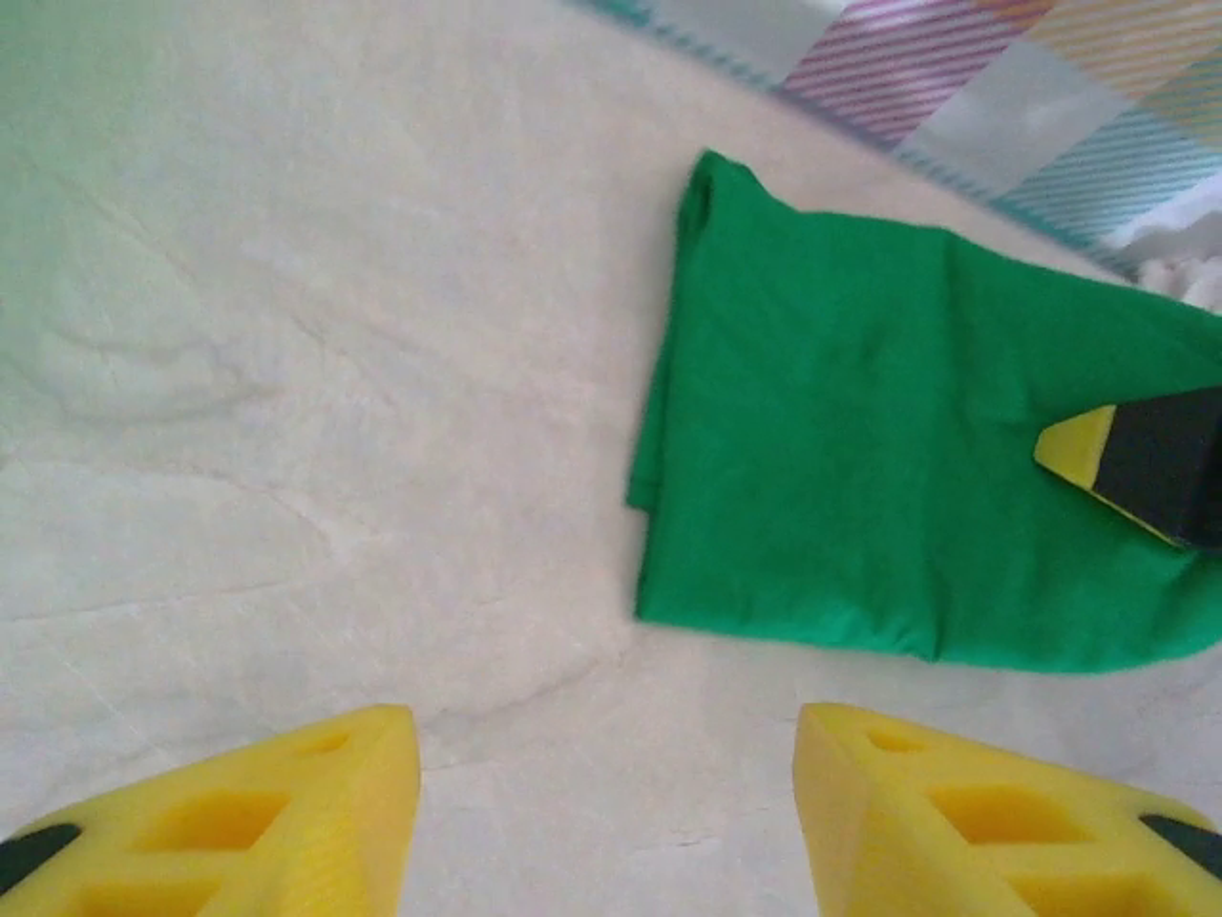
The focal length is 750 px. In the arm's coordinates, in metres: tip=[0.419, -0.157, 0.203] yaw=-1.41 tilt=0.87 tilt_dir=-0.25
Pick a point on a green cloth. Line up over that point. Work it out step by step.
Green cloth: at (842, 488)
Where the gripper would land: (371, 727)
Offset right in the image ≈ 0.178 m
Offset up in the image ≈ 0.093 m
Image right, in the arm's axes = (cos(yaw), sin(yaw)) = (cos(-1.41), sin(-1.41)) = (0.160, -0.987)
Image up, in the arm's axes = (-sin(yaw), cos(yaw)) = (0.987, 0.160)
Move = offset right × image right + offset up × image up = 0.178 × (0.160, -0.987) + 0.093 × (0.987, 0.160) = (0.120, -0.161) m
Goal = tip + move = (0.419, -0.157) + (0.120, -0.161) = (0.539, -0.318) m
Length of the move = √(0.120² + (-0.161)²) = 0.201 m
Lined up before moving (within 0.02 m)? 0.201 ≥ 0.02, so no
